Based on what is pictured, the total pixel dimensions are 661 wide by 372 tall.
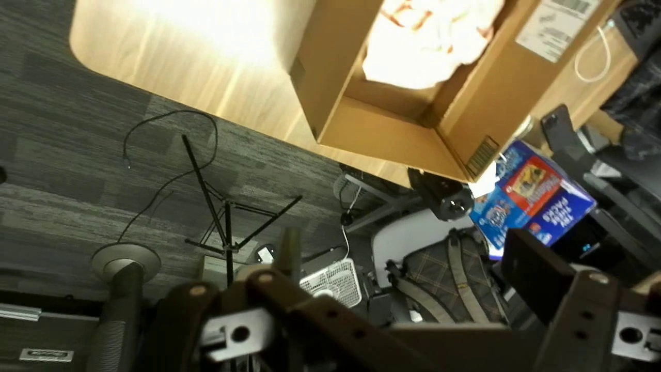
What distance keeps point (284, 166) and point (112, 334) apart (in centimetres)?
104.1

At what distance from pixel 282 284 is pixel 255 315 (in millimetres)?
12

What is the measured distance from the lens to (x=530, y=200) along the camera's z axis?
3.100 ft

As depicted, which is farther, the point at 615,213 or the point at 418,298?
the point at 615,213

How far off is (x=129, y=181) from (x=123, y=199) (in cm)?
11.4

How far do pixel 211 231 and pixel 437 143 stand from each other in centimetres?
148.6

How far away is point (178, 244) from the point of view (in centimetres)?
203.0

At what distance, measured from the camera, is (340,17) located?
0.604m

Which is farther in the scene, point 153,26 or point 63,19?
point 63,19

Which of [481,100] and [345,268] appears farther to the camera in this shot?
[345,268]

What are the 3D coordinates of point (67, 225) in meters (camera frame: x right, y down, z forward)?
(-1.230, 0.172, 1.763)

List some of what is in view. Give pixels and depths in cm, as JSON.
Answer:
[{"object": "floor", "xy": [57, 160], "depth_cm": 154.5}]

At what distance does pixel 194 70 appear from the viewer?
0.747 meters

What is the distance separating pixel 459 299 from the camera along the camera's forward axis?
161.8 centimetres

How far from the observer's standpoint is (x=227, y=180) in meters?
1.838

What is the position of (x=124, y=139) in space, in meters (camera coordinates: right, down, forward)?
(-0.859, -0.200, 1.564)

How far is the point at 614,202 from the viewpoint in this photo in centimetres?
254.7

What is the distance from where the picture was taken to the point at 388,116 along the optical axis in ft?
2.844
